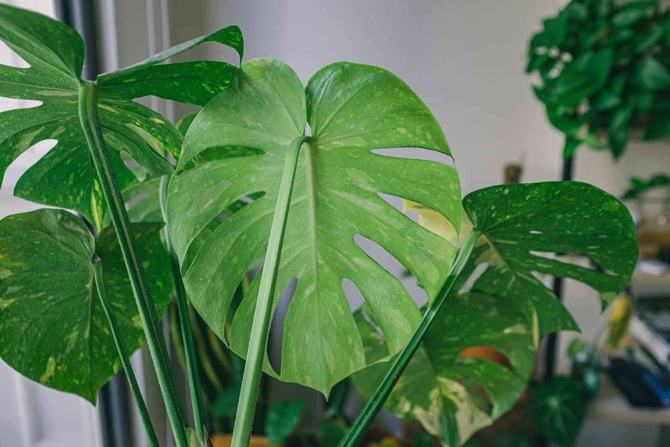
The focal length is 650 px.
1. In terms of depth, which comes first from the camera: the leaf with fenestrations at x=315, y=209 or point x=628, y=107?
The leaf with fenestrations at x=315, y=209
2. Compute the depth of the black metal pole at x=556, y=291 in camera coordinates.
About 157.9 centimetres
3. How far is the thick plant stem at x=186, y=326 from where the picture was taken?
About 65.4 centimetres
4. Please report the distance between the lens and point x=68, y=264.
About 66.3 centimetres
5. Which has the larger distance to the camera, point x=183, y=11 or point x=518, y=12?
Point x=518, y=12
